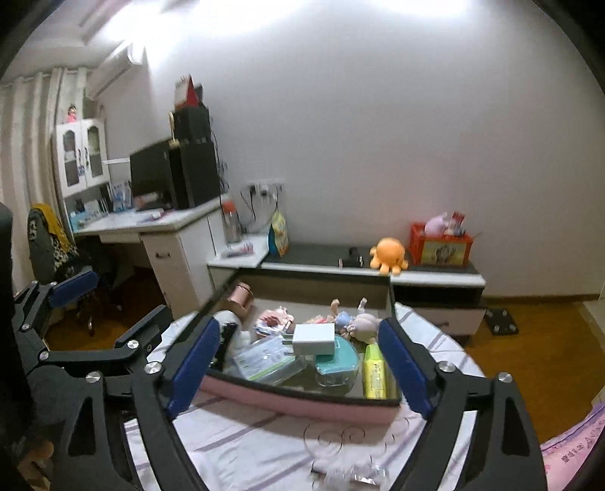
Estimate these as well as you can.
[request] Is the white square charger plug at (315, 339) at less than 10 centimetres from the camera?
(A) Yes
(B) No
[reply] B
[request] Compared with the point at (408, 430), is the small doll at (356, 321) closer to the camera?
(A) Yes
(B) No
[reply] B
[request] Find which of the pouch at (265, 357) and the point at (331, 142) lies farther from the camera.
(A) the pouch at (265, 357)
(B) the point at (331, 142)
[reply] B
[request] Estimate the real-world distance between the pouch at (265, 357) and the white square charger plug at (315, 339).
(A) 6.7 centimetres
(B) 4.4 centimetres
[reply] A
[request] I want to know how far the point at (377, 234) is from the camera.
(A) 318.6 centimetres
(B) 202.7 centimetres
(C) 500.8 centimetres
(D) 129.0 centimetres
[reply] D
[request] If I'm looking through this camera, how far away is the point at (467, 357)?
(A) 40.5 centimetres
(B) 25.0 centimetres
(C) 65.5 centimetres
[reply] B
